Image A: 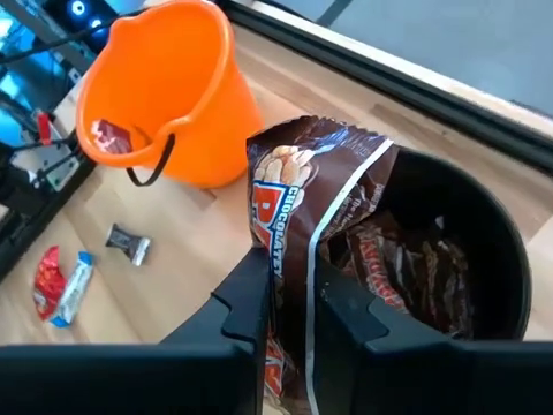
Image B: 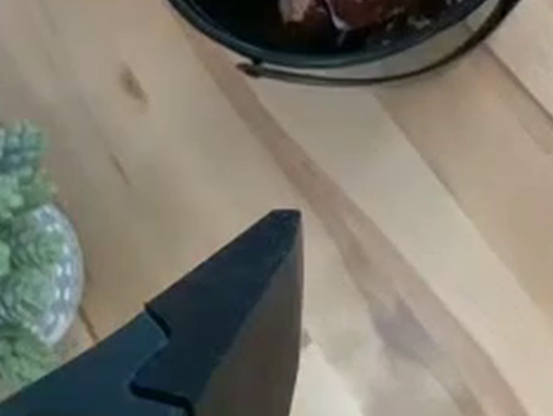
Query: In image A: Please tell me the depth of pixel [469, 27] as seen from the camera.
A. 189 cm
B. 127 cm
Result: B.
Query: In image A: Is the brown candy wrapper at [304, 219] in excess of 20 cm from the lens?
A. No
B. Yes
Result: A.
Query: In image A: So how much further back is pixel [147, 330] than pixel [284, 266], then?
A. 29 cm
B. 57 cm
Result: A.
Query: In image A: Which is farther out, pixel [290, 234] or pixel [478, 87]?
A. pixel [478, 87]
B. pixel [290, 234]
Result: A.
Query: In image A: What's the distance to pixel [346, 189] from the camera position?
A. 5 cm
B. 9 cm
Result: B.
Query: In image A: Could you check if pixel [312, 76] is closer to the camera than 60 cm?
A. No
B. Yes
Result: B.
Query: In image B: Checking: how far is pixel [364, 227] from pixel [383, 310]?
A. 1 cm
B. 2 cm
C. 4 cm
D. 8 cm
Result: C.
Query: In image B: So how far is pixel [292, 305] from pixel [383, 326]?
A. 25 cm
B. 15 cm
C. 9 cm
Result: A.
